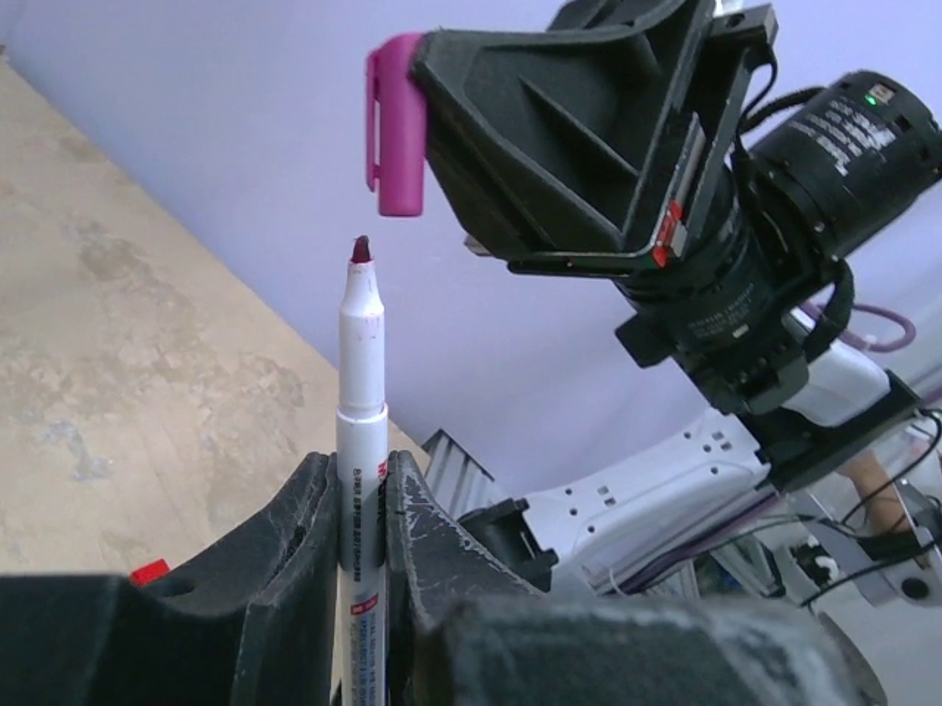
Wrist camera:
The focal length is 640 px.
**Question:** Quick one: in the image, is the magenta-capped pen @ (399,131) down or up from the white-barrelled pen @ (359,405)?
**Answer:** up

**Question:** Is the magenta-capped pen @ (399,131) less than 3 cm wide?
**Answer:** yep

